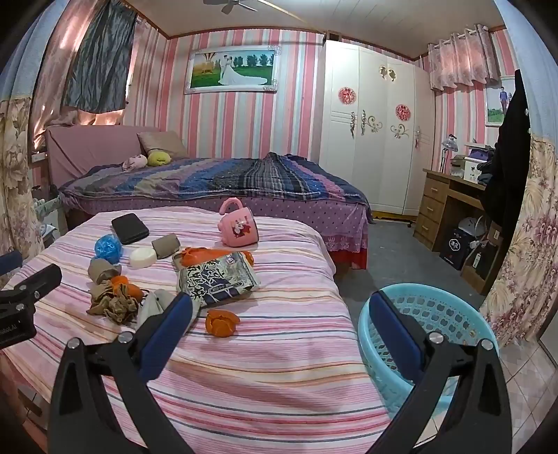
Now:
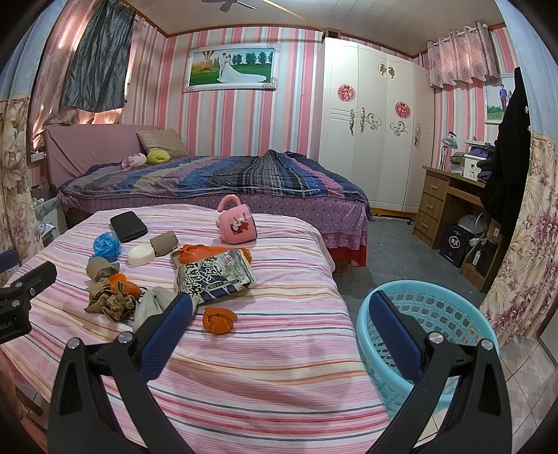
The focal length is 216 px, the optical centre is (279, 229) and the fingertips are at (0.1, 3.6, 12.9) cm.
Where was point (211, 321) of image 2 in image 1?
[214, 323]
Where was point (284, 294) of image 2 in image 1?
[286, 297]
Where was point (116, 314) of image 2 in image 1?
[118, 316]
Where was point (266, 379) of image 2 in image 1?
[269, 381]
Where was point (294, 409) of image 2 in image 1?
[296, 411]
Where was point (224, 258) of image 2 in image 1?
[226, 261]
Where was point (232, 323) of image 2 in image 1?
[234, 325]
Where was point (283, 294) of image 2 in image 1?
[285, 297]
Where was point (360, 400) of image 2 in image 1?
[362, 401]
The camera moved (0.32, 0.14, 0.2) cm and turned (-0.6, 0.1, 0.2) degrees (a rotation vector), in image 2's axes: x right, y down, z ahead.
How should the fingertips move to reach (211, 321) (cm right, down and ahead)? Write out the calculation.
Same point in image 1: (214, 323)
Lens distortion: too large to triangulate
Estimated depth: about 22.1 cm
Right of the camera: about -7.7 cm
Down from the camera: about 10.5 cm
From the fingertips = (right, down, depth) - fingertips = (-7.7, 10.5, 22.1) - (0.1, 3.6, 12.9) = (-7.8, 6.9, 9.2) cm
Would closing now pinch that exact spot? no
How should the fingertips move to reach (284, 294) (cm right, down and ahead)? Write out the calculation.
Same point in image 1: (286, 297)
Lens distortion: small
Without the rotation = (286, 297) rotated by (0.6, -0.1, -0.2) degrees = (286, 294)
Parallax in x = 286 - 284 = 2 px, too small to triangulate
Estimated depth: about 30.8 cm
Right of the camera: about 0.8 cm
Down from the camera: about 9.6 cm
From the fingertips = (right, down, depth) - fingertips = (0.8, 9.6, 30.8) - (0.1, 3.6, 12.9) = (0.7, 6.0, 17.9) cm
Would closing now pinch that exact spot? no
